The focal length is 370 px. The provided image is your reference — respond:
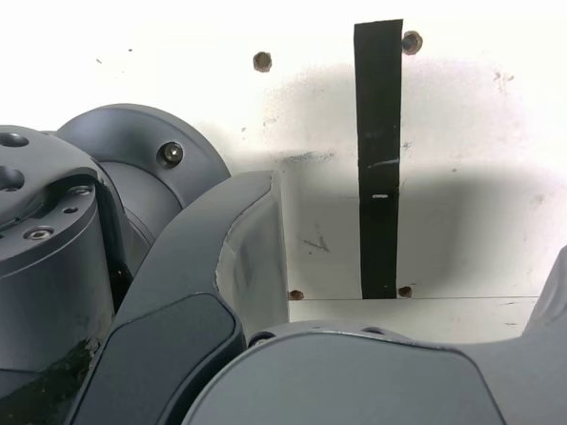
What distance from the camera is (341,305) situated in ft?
0.752

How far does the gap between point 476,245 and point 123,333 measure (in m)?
0.188

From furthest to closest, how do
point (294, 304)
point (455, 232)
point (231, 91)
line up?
point (294, 304) > point (455, 232) > point (231, 91)

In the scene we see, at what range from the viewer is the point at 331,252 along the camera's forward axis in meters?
0.211

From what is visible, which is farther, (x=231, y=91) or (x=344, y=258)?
(x=344, y=258)

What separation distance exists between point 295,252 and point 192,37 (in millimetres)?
122

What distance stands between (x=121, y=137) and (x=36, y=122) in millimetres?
57

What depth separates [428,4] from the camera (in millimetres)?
150

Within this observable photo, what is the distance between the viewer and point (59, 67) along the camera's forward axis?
17.4 centimetres

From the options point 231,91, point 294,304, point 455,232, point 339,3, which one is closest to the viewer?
point 339,3

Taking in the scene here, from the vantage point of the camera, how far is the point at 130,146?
0.560 feet

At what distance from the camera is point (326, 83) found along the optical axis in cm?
16.8

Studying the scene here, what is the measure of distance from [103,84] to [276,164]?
3.64 inches

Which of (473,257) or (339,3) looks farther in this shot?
(473,257)

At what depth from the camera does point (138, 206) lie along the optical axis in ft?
0.511

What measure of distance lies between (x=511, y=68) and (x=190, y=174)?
149mm

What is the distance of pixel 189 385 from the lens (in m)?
0.060

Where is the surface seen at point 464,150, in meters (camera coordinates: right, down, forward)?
(0.086, -0.030, 0.177)

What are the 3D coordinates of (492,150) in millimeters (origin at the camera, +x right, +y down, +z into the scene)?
(98, -29, 176)

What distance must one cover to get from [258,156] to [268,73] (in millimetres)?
40

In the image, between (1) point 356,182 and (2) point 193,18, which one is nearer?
(2) point 193,18

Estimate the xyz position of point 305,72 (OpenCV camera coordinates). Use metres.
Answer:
(0.010, -0.063, 0.166)

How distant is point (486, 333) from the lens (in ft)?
0.757
